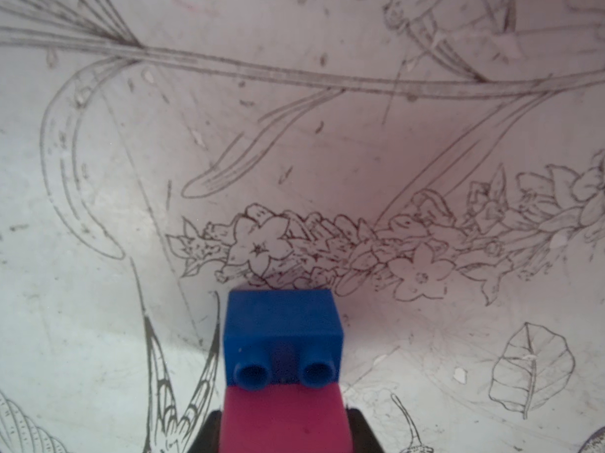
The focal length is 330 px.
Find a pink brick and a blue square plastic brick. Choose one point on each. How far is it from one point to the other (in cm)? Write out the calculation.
Pink brick: pixel (283, 426), depth ≈ 8.3 cm
Blue square plastic brick: pixel (283, 336), depth ≈ 8.7 cm
Difference in the image plane ≈ 2.0 cm
Depth difference = 8.7 - 8.3 = 0.4 cm
Straight-line distance = √(difference in the image plane² + depth difference²) = √(2.0² + 0.4²) = 2.0 cm
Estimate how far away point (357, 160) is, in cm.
8.8
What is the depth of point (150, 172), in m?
0.085
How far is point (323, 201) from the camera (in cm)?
9.2
